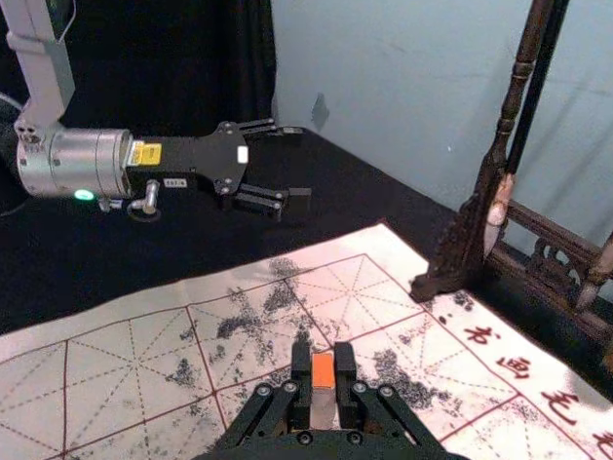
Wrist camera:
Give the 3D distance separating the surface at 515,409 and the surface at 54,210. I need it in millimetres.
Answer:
Roughly 564 millimetres.
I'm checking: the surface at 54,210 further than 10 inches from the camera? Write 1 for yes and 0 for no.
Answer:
1
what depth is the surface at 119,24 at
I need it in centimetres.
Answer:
71.2 centimetres or so.
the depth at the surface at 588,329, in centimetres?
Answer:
Roughly 25.8 centimetres from the viewpoint.
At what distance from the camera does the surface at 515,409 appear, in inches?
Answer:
Roughly 10.4 inches from the viewpoint.
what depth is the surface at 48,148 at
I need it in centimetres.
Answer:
The depth is 28.3 centimetres.
